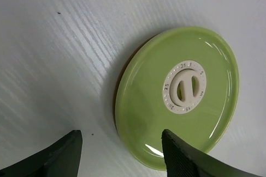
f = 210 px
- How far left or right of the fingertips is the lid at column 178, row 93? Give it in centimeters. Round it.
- Right by 5 centimetres.
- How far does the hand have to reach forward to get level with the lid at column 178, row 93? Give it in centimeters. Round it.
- Roughly 4 centimetres.
